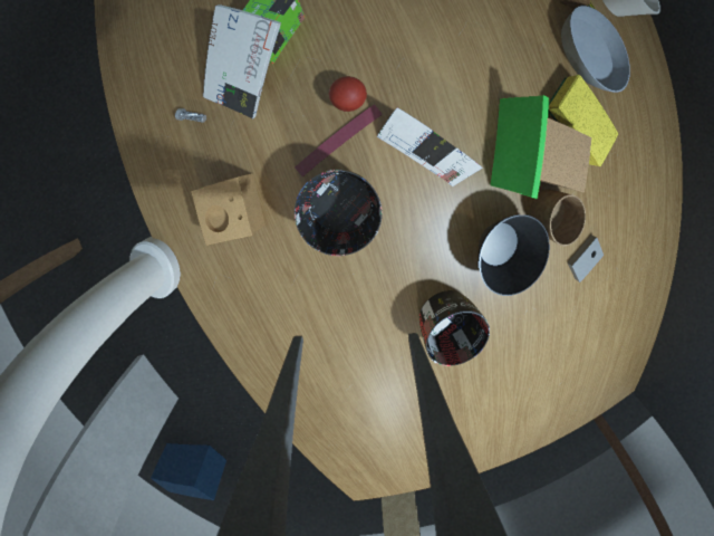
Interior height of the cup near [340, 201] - 6 cm
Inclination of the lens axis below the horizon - 67°
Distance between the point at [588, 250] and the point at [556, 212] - 10 cm
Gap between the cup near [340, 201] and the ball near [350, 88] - 6 cm
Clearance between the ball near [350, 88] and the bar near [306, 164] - 1 cm
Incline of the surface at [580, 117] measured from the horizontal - 0°
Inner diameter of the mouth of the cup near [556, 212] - 6 cm
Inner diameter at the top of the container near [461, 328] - 8 cm
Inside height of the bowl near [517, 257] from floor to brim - 5 cm
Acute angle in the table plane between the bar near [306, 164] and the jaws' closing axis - 37°
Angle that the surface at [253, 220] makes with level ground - 89°
